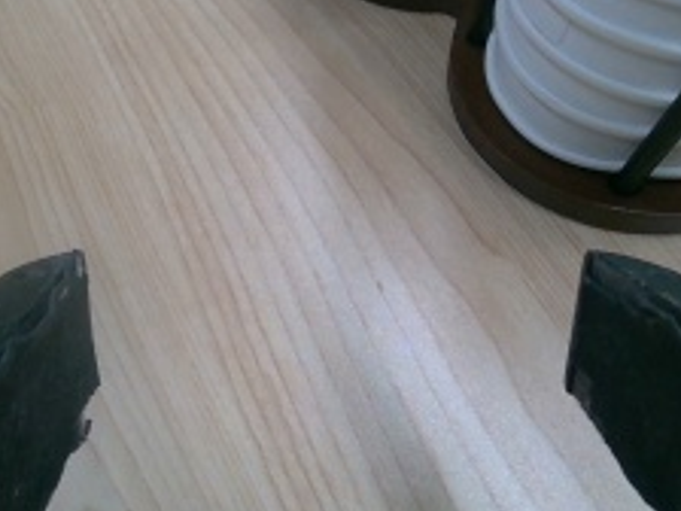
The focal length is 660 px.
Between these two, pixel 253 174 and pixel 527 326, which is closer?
pixel 527 326

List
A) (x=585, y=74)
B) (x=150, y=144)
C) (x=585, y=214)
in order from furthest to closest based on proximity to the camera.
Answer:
(x=150, y=144)
(x=585, y=214)
(x=585, y=74)

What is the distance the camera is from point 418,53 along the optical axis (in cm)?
22.4

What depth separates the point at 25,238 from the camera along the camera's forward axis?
19.5cm

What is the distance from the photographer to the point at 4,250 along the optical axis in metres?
0.194

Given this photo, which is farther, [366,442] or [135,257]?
[135,257]

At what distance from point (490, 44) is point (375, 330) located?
0.092m

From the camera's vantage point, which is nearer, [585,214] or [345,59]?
[585,214]

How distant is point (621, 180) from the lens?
7.07 inches

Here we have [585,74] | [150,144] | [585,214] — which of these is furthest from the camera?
[150,144]

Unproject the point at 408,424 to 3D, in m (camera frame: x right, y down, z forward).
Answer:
(0.017, 0.042, 0.168)

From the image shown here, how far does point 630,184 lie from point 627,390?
0.105m

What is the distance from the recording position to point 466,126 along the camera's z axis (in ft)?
0.667

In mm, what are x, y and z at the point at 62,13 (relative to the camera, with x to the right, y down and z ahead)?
(-105, -91, 239)

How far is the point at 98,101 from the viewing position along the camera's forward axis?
8.63 inches

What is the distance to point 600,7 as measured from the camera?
0.482 ft

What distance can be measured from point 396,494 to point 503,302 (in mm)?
58

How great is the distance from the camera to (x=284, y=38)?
9.03 inches

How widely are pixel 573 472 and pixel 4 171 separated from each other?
188 mm

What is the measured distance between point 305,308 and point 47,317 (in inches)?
4.35

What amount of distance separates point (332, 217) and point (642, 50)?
0.089 meters

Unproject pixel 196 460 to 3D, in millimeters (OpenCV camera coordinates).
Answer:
(-37, 52, 165)

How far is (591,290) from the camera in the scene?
0.096m
